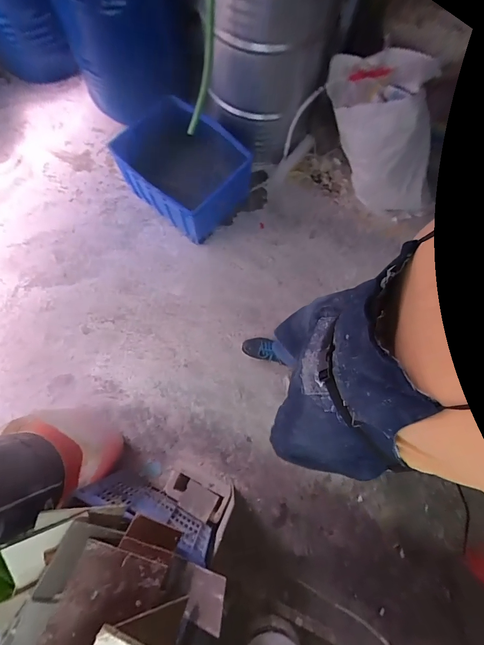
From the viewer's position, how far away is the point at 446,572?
1.389 metres

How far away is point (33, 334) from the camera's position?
1502 mm

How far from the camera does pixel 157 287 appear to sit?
1.556 meters

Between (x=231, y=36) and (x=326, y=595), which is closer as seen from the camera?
(x=231, y=36)

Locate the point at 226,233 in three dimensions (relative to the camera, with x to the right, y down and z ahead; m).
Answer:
(-0.077, -0.435, 1.597)

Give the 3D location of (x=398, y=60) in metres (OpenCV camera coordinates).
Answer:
(0.585, -0.981, 1.228)

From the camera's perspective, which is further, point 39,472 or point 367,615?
point 367,615

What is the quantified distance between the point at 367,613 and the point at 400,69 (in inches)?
83.33

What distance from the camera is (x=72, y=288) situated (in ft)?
5.202

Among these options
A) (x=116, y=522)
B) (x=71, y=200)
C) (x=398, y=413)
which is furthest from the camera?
(x=71, y=200)

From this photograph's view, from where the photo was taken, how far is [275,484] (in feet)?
4.626

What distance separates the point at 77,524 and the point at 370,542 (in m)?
1.152

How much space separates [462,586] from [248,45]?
2224 millimetres

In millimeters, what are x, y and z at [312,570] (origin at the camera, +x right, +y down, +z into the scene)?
(278, 984, 1301)

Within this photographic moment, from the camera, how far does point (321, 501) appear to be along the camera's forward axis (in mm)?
1400

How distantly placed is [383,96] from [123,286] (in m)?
1.408

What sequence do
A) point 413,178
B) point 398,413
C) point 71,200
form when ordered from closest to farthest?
point 398,413 < point 413,178 < point 71,200

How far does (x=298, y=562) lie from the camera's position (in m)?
1.307

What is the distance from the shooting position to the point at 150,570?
90.1 centimetres

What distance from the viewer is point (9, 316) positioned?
1528 millimetres

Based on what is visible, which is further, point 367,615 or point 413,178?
point 413,178

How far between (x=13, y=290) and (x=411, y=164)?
1.898 m

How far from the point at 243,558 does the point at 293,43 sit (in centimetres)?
184.9
